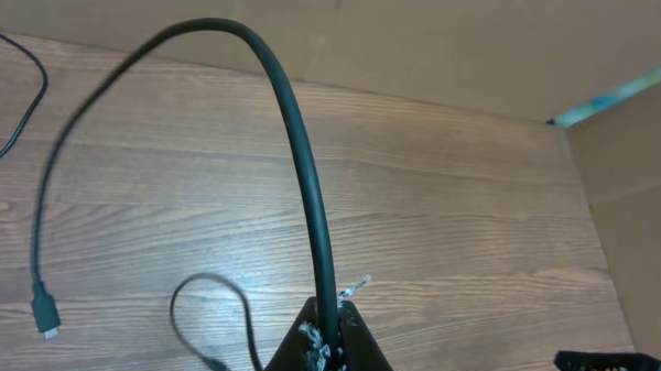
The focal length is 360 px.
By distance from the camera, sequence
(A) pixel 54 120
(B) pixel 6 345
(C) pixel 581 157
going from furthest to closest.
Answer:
(C) pixel 581 157
(A) pixel 54 120
(B) pixel 6 345

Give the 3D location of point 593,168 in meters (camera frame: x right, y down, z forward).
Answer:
(0.663, -0.042, 0.886)

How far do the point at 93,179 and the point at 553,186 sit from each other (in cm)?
94.6

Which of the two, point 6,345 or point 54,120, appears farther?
point 54,120

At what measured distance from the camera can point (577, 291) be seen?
0.770 metres

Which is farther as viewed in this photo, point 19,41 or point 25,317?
point 19,41

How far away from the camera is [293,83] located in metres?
0.676

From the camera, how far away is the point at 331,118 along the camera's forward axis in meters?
0.680

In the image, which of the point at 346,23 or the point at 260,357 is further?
the point at 346,23

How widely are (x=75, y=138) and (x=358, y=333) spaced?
1.885 ft

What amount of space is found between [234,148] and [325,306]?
0.532 m

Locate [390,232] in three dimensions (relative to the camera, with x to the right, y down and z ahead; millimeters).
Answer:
(108, 85, 643)

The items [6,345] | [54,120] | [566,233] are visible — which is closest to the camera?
[6,345]

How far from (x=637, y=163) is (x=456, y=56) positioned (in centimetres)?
52.0

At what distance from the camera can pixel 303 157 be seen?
3.78 inches

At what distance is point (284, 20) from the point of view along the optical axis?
54.8cm

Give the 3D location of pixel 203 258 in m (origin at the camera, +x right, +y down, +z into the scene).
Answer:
(-0.182, 0.104, 0.513)

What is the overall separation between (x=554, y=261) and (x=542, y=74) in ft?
1.326

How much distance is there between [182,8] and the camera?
1.678ft

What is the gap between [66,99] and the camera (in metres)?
0.518

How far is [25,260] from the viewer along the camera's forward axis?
437 mm

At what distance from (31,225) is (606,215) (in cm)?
112.2

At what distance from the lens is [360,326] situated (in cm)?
7.5
